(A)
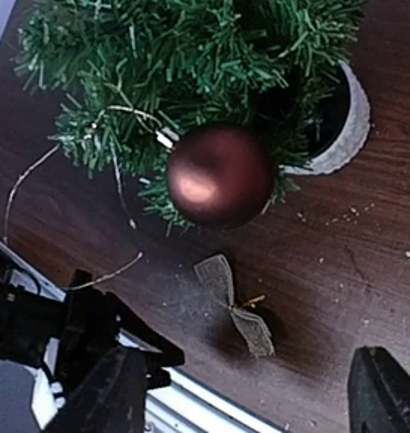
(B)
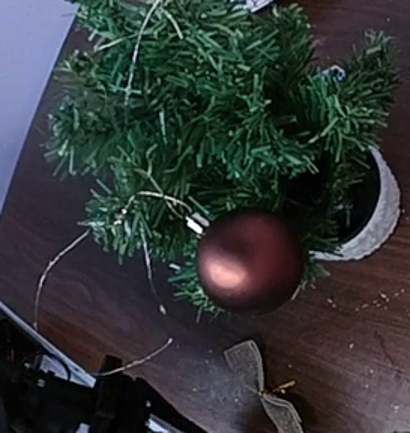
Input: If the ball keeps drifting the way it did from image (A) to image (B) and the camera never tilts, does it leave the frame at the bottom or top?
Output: bottom
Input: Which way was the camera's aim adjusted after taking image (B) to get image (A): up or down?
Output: down
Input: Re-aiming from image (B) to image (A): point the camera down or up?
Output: down
